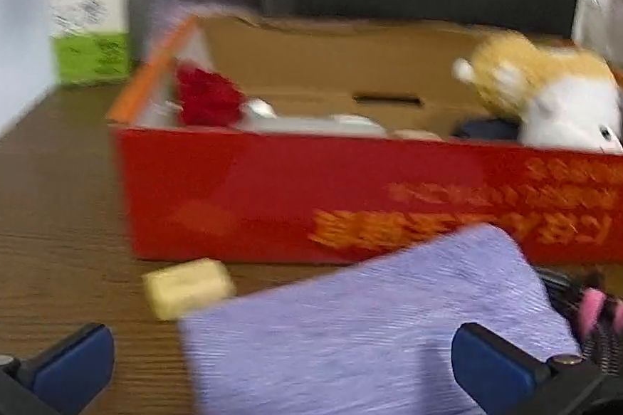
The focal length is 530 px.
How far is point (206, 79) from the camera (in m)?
0.283
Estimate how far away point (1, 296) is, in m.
0.226
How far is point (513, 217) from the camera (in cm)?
23.6
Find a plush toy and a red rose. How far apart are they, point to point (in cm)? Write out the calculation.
Plush toy: at (560, 91), depth ≈ 26.3 cm
Red rose: at (208, 95), depth ≈ 27.3 cm
Difference in the image plane ≈ 19.3 cm
Depth difference = 27.3 − 26.3 = 1.0 cm
Total distance = √(difference in the image plane² + depth difference²) = √(19.3² + 1.0²) = 19.3 cm
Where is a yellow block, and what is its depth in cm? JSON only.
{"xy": [190, 287], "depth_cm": 22.1}
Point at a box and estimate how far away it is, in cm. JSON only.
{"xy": [418, 205], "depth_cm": 23.1}
